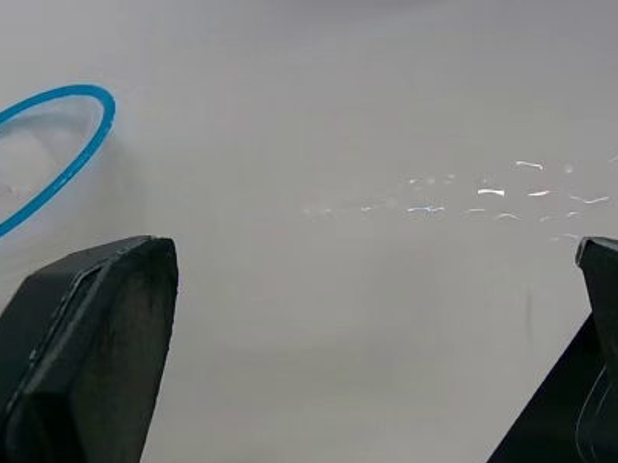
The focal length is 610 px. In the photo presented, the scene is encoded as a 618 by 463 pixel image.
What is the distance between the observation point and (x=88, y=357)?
62 millimetres

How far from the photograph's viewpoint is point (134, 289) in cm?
8.0

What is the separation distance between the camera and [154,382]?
0.086 meters

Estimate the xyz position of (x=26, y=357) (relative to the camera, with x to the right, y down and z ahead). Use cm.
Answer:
(-2.8, 1.3, 5.9)

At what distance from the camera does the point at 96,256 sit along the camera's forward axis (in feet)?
0.273

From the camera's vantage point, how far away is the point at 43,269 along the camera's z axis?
8.0 centimetres

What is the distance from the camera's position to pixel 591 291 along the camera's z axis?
0.307 ft

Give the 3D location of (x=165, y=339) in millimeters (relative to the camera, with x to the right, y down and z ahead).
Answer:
(-22, 17, 93)

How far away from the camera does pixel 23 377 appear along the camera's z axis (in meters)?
0.058

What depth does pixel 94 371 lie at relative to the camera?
6.4cm

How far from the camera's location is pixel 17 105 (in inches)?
7.04

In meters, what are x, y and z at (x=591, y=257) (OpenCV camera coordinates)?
(0.045, 0.004, 0.094)
